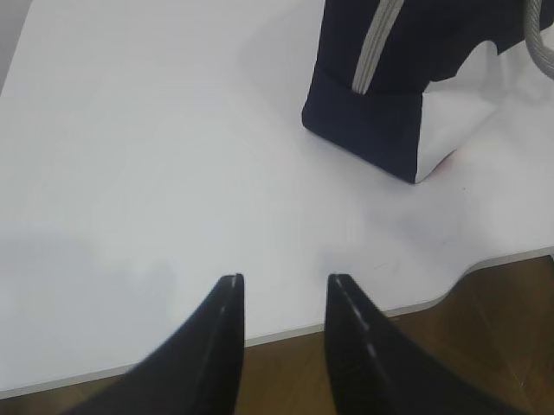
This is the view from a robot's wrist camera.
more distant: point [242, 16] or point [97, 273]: Point [242, 16].
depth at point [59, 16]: 24.6 inches.
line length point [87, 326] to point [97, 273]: 1.8 inches.
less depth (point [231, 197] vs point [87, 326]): Point [87, 326].
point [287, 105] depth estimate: 19.5 inches.
